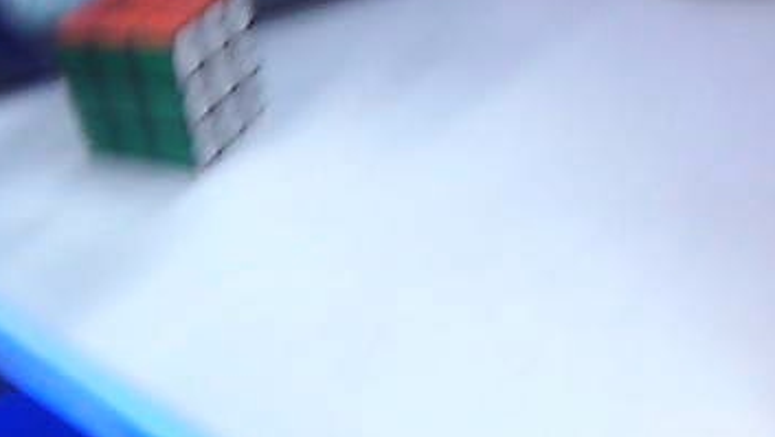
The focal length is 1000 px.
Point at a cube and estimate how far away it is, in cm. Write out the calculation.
Pixel: (156, 51)
Edge pixels: (66, 69), (257, 69)
Size in the image = 257 - 66 = 191 px
Physical size: about 7.7 cm
Depth = focal length * physical size / size in the image = 1000 * 7.7 / 191 = 40.3 cm
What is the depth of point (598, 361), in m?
0.286
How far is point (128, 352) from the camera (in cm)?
32.0
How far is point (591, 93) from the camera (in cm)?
40.4
